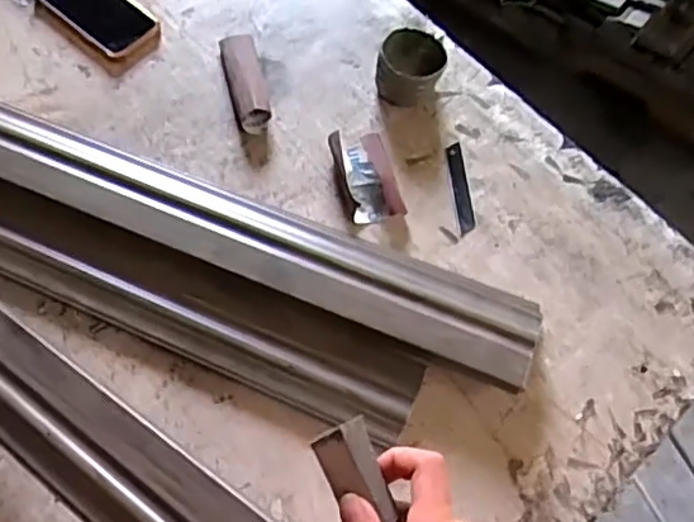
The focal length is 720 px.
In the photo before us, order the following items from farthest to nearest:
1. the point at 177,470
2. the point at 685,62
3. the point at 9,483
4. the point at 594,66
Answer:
the point at 594,66 > the point at 685,62 > the point at 9,483 > the point at 177,470

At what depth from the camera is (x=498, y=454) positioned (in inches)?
24.14

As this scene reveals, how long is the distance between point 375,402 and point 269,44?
1.356 feet

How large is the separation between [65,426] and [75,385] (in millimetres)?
28

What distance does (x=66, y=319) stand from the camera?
64.1cm

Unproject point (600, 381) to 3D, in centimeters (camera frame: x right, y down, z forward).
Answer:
(22.6, 10.7, 64.2)

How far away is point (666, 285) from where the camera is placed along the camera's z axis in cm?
69.1

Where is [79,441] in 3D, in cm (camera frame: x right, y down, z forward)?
(-18.1, 12.2, 49.0)

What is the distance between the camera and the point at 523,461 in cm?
61.1

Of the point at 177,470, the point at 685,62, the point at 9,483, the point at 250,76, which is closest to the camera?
the point at 177,470

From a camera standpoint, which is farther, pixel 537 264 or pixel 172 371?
pixel 537 264

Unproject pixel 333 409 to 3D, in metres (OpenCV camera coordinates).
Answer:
(-0.011, 0.125, 0.609)

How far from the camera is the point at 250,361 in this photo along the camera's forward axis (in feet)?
2.053

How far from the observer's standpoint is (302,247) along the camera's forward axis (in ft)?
2.104

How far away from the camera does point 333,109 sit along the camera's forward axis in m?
0.756

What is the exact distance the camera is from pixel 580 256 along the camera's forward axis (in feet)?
2.288

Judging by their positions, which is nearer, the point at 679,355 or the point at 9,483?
the point at 9,483

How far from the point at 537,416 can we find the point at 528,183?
24.0 centimetres

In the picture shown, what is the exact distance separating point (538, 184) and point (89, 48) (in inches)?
19.53

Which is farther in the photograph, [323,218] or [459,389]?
[323,218]

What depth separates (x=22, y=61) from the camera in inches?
30.08

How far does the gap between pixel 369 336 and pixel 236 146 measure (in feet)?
0.813

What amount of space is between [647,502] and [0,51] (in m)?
1.367
